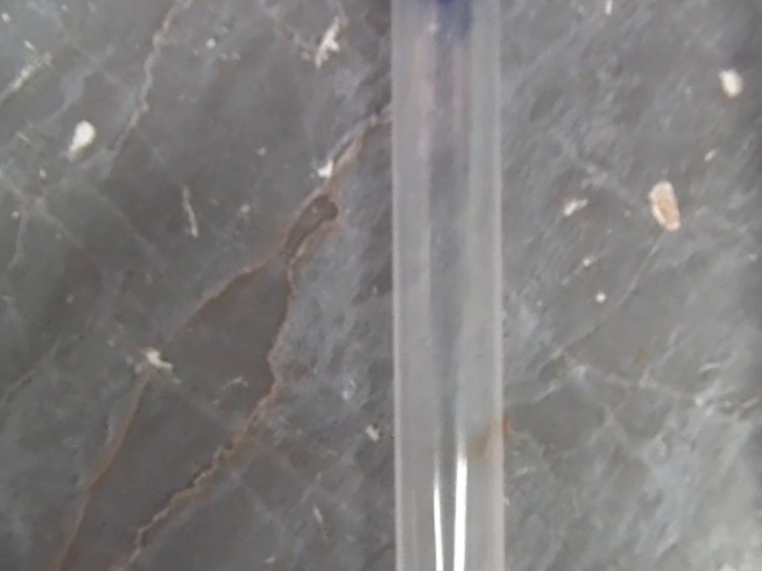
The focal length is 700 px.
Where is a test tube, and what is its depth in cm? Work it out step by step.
Position in the image: (446, 325)
Opposite edges: (394, 411), (502, 410)
Size in pixels = sqrt((502 - 394)^2 + (411 - 410)^2) = 108 px
Actual size ≈ 1.5 cm
Distance from the camera = focal length * actual size / size in pixels = 700 * 1.5 / 108 = 9.7 cm
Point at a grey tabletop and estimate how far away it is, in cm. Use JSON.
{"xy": [174, 432], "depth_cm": 10.4}
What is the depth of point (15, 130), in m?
0.108
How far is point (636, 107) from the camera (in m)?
0.101
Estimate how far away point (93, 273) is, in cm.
10.6
